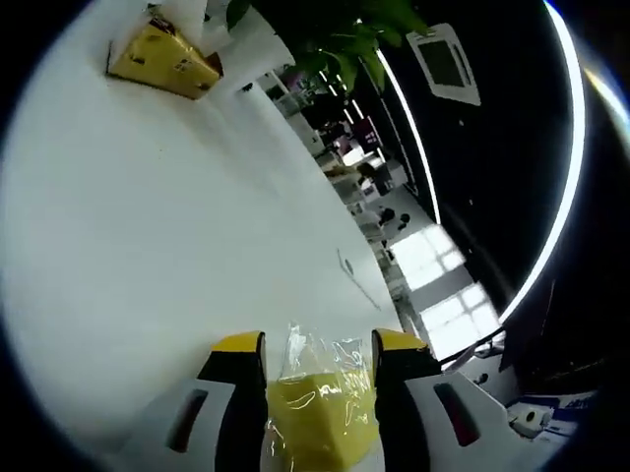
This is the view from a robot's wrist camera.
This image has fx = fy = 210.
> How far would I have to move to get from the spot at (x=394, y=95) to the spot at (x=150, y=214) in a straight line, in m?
About 5.201 m.
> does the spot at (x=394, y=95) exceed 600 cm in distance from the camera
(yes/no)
no
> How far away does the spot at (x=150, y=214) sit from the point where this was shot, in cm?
I'd say 8.9 cm.
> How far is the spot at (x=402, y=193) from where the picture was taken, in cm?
Close to 672.5 cm.
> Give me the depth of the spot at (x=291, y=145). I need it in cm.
Estimated at 58.9 cm.
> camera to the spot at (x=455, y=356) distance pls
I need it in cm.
Close to 84.0 cm.
